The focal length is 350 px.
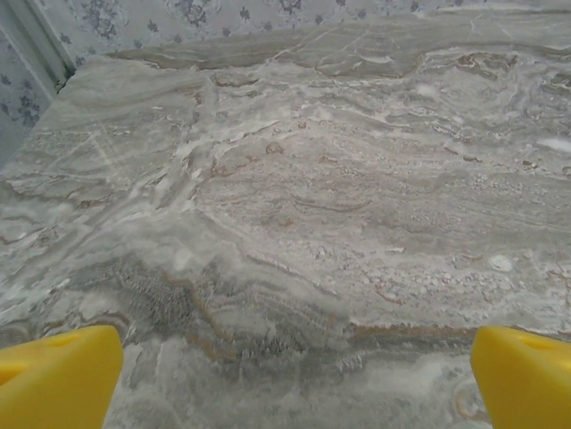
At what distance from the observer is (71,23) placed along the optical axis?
426mm

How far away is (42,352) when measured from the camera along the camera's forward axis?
3.05 inches

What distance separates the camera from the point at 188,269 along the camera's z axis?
20.5 cm

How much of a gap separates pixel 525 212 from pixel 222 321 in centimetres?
18.2

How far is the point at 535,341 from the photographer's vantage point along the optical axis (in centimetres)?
7.6

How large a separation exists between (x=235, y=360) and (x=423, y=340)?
3.52 inches

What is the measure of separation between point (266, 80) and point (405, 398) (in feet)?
0.95

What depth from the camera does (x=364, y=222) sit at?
0.21 m

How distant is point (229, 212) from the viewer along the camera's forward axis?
23.1cm

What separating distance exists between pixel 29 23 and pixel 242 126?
330 mm

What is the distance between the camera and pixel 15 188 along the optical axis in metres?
0.28

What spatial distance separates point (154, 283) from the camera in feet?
0.66

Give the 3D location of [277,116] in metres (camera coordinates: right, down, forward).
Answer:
(-0.010, -0.083, 0.296)

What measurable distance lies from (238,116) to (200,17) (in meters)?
0.21

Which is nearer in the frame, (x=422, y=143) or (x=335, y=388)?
(x=335, y=388)

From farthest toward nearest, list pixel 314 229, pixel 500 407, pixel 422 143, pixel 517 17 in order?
pixel 517 17, pixel 422 143, pixel 314 229, pixel 500 407

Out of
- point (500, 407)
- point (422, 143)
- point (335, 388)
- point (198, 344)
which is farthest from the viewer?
point (422, 143)

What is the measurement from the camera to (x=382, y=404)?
0.483ft

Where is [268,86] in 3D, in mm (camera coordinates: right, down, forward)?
(-20, -122, 331)

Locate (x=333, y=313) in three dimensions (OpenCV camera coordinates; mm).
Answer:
(22, 49, 177)

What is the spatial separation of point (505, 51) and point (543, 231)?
0.21 m

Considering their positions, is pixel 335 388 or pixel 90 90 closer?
pixel 335 388
